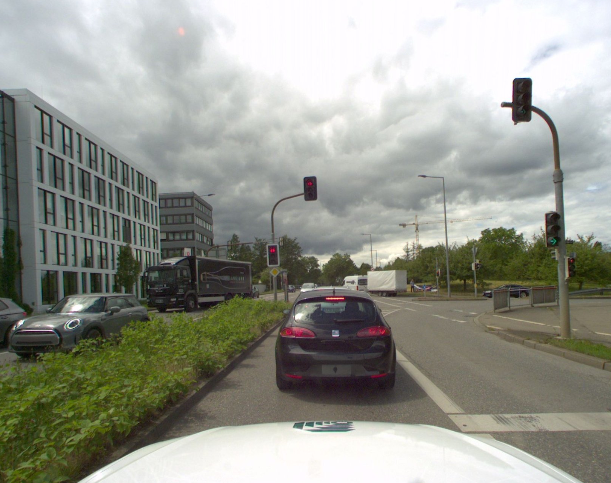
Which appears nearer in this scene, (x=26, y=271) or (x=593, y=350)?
(x=593, y=350)

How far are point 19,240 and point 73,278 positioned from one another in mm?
6149

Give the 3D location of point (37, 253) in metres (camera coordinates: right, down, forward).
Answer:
(-22.60, 1.14, 31.84)

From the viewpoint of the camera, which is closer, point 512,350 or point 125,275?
point 512,350

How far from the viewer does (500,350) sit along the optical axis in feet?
25.6

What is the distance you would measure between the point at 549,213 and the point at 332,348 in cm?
699

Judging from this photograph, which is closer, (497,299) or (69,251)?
(497,299)

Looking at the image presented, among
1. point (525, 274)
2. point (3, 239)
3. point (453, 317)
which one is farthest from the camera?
point (525, 274)

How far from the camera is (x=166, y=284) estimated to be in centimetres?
2224

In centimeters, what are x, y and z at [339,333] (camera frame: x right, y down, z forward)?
(46, 121, 476)

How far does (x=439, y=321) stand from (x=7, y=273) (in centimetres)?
3321

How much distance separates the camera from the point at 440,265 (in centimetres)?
4598

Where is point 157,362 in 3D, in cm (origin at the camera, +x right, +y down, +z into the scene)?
(-228, 186, 558)

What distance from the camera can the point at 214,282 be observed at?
81.6ft

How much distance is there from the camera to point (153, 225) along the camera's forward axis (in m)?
54.9

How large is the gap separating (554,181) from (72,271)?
39.6 meters

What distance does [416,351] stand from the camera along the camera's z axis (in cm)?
788

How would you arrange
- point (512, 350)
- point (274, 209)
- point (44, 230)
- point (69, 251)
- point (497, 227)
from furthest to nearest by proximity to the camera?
point (497, 227), point (69, 251), point (44, 230), point (274, 209), point (512, 350)

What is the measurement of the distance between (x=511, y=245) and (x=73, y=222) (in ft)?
230

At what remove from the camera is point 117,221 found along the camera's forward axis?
45.5 meters

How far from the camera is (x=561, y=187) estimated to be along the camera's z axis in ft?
28.6

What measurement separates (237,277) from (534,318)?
2015 cm

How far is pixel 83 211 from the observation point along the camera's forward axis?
3881cm
